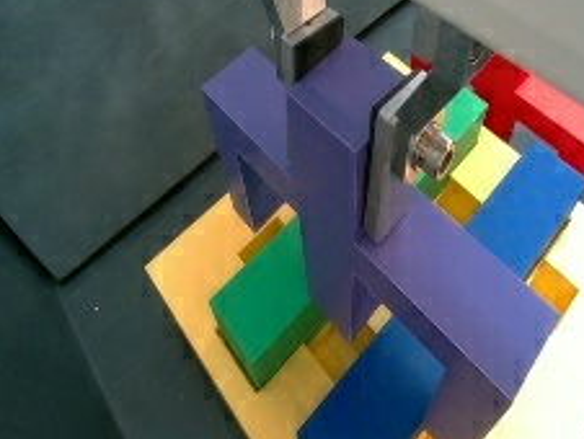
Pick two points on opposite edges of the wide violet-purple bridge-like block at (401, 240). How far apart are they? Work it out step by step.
Physical size: about 15.4 cm
Edges: (243, 56), (520, 380)
Apparent size = sqrt((520 - 243)^2 + (380 - 56)^2) = 426 px
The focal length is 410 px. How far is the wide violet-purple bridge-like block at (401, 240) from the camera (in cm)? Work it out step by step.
Depth = focal length * physical size / apparent size = 410 * 15.4 / 426 = 14.8 cm
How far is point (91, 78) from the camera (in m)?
0.308
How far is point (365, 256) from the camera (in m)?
0.144
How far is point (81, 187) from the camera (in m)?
0.310
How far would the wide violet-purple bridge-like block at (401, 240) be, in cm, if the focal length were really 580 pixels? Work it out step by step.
Depth = focal length * physical size / apparent size = 580 * 15.4 / 426 = 21.0 cm
